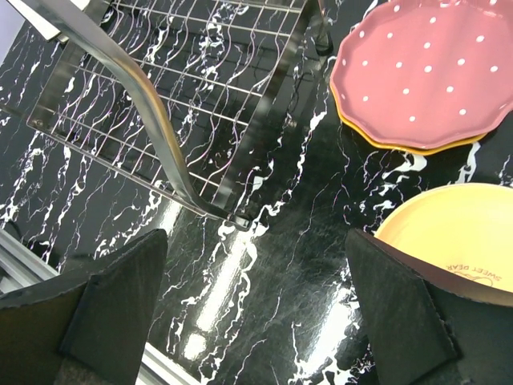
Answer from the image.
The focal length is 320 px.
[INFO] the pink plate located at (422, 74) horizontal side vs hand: Right
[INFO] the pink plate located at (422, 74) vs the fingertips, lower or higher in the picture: Higher
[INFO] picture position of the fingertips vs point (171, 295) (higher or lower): Higher
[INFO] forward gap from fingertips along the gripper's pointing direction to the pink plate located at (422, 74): 241 mm
